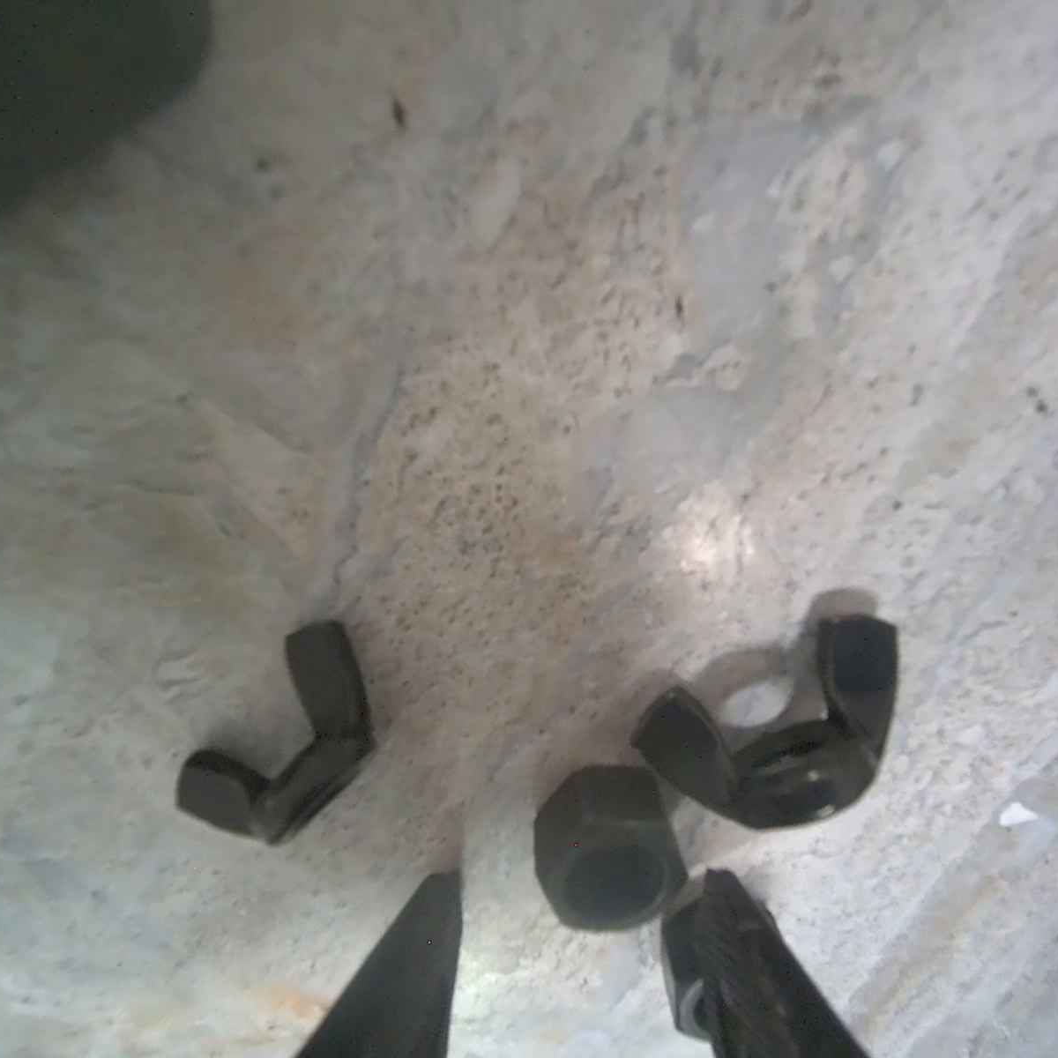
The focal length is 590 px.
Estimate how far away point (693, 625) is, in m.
0.083
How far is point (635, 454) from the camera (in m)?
0.074
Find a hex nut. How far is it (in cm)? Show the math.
Position in the image: (607, 853)
Edges: (536, 871), (670, 826)
Apparent size = √((670 - 536)² + (871 - 826)²) = 141 px
True size ≈ 2.0 cm
Distance = focal length · true size / apparent size = 590 · 2.0 / 141 = 8.4 cm
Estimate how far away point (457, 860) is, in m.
0.094
